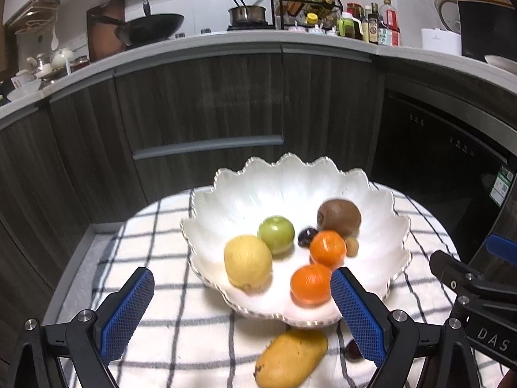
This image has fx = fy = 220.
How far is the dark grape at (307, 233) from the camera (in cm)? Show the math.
Real size ≈ 3.1 cm
Edge pixels: (300, 246), (312, 227)
Size in the image = √((312 - 300)² + (246 - 227)²) = 22 px
Distance from the camera = focal length · real size / size in the image = 220 · 3.1 / 22 = 31.0 cm
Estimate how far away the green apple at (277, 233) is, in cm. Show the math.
Real size ≈ 5.2 cm
Edge pixels: (266, 218), (290, 250)
Size in the image = √((290 - 266)² + (250 - 218)²) = 40 px
Distance from the camera = focal length · real size / size in the image = 220 · 5.2 / 40 = 28.6 cm
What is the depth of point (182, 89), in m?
0.68
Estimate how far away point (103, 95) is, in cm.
64.1
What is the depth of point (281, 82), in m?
0.68
